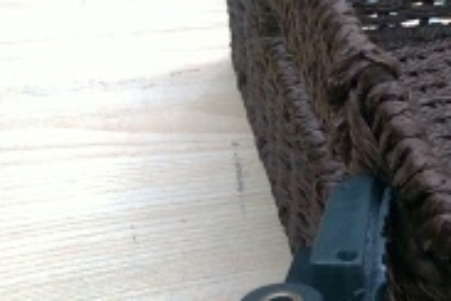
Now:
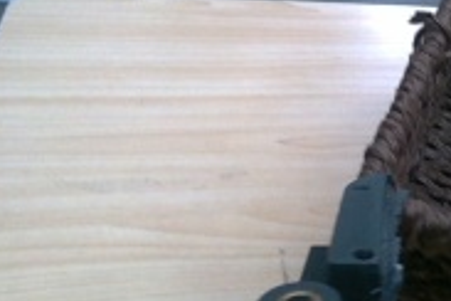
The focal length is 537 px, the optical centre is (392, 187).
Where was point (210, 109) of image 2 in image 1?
[157, 8]
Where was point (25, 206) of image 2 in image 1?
out of view
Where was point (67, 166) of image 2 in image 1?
[6, 71]
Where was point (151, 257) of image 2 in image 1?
[98, 156]
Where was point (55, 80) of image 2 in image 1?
out of view
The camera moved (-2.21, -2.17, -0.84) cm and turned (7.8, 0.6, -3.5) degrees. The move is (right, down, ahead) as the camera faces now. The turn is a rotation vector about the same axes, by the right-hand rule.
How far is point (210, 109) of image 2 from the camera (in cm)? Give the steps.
In image 1: (157, 8)
Lens distortion: small
With the camera's turn undone = (157, 8) rotated by (-7.8, -0.6, 3.5) degrees = (168, 72)
Disparity in x = 168 - 210 = -42 px
Pixels from centre = 168 - 392 = -224 px
Depth = (focal length * move right - pixels from centre * move ahead) / disparity = (537 * (-2.21) - (-224) * (-0.84)) / (-42) = (-1186.77 - 188.16) / (-42) = -1374.93 / (-42) = 32.7 cm
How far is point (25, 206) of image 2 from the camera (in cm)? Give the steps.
In image 1: out of view, so can't triangulate
Depth ≈ 24.7 cm
